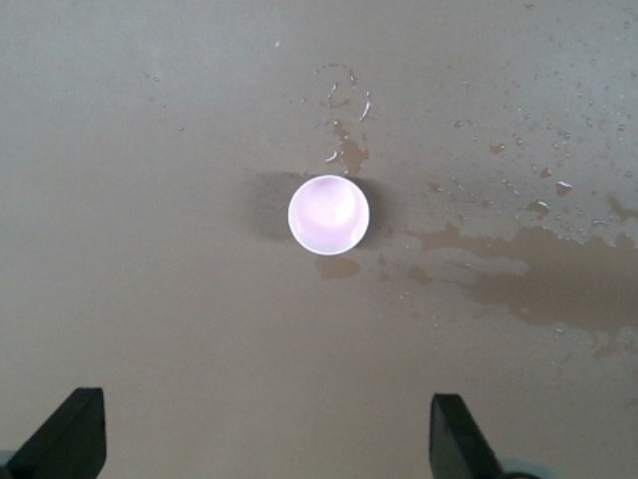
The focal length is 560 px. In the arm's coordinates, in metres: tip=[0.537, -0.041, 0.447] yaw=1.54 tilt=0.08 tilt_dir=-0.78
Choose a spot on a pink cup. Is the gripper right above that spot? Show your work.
Pink cup: at (330, 208)
Going straight down, the gripper lands at: (317, 211)
Gap right in the picture ≈ 0.014 m
Gap up in the picture ≈ 0.002 m
Picture right, in the arm's axes = (cos(yaw), sin(yaw)) = (cos(1.54), sin(1.54)) = (0.031, 1.000)
Picture up, in the arm's axes = (-sin(yaw), cos(yaw)) = (-1.000, 0.031)
Move = gap right × picture right + gap up × picture up = 0.014 × (0.031, 1.000) + 0.002 × (-1.000, 0.031) = (-0.002, 0.014) m
New position = tip + move = (0.537, -0.041) + (-0.002, 0.014) = (0.535, -0.027) m
Length of the move = √((-0.002)² + 0.014²) = 0.014 m
Lined up (within 0.02 m)? 0.014 < 0.02, so yes
